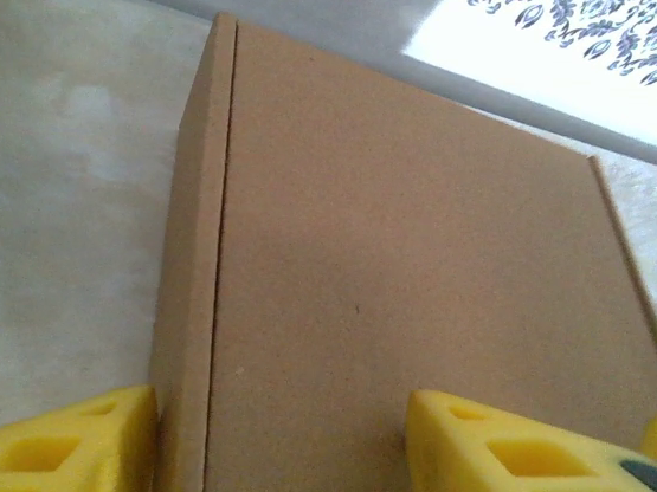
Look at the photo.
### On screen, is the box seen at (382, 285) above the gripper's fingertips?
Yes.

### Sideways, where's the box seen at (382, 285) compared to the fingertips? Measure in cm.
Something like 2.3 centimeters to the right.

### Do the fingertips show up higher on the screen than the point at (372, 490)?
Yes.

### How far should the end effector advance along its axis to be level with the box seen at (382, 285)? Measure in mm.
About 24 millimeters along the axis.

